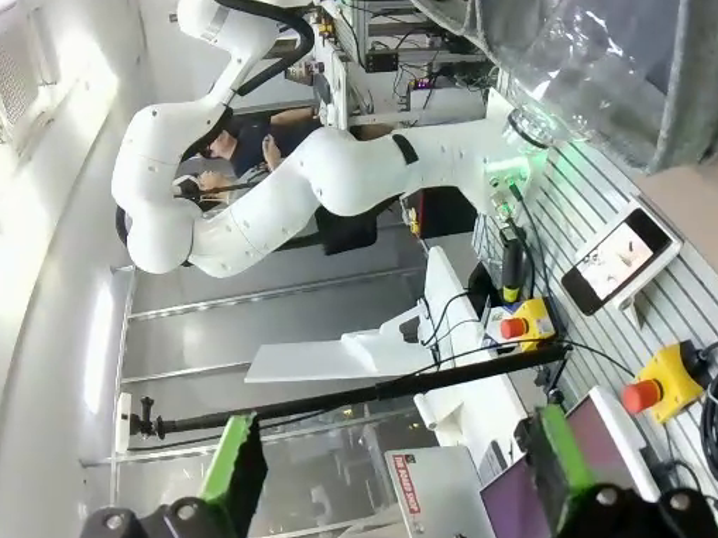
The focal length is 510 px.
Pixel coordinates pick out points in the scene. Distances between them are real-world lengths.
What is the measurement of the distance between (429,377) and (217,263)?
1.344ft

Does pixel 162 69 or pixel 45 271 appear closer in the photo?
pixel 45 271

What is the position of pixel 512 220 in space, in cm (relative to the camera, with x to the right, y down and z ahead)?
(28.0, -8.8, 89.4)

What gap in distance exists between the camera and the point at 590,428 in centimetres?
68.9

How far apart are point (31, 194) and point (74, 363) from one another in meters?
1.085

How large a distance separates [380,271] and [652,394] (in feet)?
12.416

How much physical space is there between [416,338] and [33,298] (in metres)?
2.279

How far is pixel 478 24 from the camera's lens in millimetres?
490

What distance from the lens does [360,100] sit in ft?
8.035

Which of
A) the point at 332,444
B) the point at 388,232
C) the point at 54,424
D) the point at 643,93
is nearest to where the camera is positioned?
the point at 643,93

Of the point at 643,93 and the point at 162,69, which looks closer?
the point at 643,93

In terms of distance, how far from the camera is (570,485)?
0.094 metres

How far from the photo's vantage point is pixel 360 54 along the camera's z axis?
7.013 ft

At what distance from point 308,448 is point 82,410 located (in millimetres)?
1524

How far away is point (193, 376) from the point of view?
3625 millimetres

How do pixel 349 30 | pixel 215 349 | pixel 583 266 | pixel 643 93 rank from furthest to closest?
1. pixel 215 349
2. pixel 349 30
3. pixel 583 266
4. pixel 643 93

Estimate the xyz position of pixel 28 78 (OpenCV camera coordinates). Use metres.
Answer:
(-1.895, -1.080, 2.329)

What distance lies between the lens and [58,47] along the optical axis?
106.74 inches

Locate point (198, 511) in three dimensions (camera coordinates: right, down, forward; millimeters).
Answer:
(-33, 49, 91)

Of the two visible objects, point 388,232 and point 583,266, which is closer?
point 583,266

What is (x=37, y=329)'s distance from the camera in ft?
8.012

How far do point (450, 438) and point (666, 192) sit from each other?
37.22 inches

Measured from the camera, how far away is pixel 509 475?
0.838m
